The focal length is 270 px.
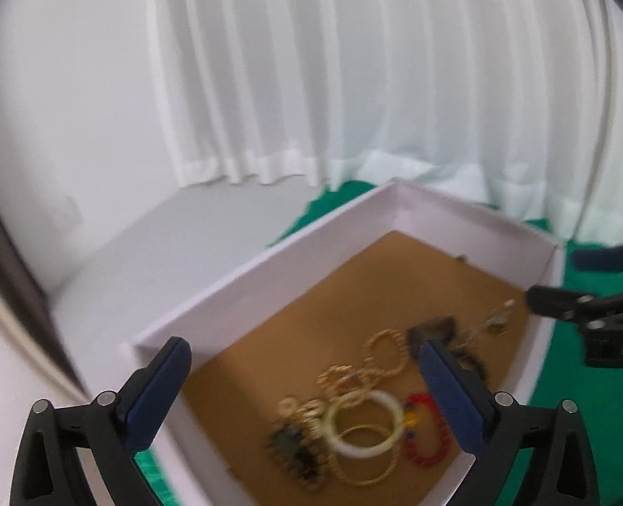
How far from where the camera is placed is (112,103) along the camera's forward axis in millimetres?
575

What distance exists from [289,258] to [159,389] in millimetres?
269

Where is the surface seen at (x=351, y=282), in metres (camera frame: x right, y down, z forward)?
(0.059, 0.043, 0.393)

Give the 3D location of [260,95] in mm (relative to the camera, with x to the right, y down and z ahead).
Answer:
(-133, -428, 643)

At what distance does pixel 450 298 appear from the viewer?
343 mm

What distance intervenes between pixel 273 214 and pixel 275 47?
44.9cm

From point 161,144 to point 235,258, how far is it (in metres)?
0.608

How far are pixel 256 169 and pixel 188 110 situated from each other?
0.314m

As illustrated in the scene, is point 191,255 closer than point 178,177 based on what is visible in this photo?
Yes

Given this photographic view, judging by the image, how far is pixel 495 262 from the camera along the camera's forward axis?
0.358 metres

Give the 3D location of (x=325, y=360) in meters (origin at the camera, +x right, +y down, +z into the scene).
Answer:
(0.016, 0.123, 0.295)

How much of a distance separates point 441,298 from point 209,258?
422 mm

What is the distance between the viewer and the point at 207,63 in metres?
0.600

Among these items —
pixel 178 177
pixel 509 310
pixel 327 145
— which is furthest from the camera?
pixel 178 177

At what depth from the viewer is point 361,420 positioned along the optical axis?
0.231m

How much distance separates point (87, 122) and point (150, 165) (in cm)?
28.4

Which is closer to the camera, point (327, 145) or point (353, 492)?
point (353, 492)

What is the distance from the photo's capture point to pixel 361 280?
39.5cm

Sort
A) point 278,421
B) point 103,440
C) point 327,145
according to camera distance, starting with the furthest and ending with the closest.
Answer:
point 327,145 → point 278,421 → point 103,440

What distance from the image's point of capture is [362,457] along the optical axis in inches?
7.81

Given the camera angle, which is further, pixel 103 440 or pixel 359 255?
pixel 359 255

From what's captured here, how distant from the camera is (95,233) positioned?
0.632m

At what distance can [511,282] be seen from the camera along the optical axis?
1.128 ft
